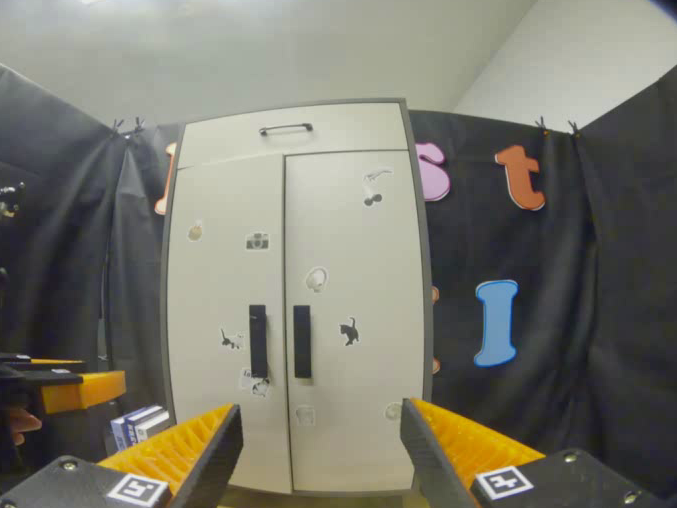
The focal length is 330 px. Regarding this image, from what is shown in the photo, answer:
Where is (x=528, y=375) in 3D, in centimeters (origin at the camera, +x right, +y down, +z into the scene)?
(68.3, 46.8, 91.2)

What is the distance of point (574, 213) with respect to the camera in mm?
991

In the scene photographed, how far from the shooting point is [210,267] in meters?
0.62

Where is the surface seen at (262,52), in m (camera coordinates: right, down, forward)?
(-0.522, -1.717, 1.892)

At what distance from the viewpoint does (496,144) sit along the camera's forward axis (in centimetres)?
107.8

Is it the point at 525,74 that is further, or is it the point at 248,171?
the point at 525,74

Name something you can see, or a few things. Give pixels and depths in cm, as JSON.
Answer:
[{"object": "cabinet", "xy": [299, 306], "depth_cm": 57.5}]

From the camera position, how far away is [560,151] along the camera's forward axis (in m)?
1.05

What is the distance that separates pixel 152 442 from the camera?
0.296 ft

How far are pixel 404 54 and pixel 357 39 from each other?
414 millimetres

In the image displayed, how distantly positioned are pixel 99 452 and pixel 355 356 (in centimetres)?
109.4

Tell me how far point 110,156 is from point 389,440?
1.42 metres

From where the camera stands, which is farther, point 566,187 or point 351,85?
point 351,85

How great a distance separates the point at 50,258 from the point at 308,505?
1123mm

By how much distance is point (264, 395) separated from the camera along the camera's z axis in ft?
1.83

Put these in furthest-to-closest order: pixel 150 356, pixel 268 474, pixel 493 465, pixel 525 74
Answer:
pixel 525 74 → pixel 150 356 → pixel 268 474 → pixel 493 465

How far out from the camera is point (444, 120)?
43.60 inches

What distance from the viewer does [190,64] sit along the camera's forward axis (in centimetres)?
185.3
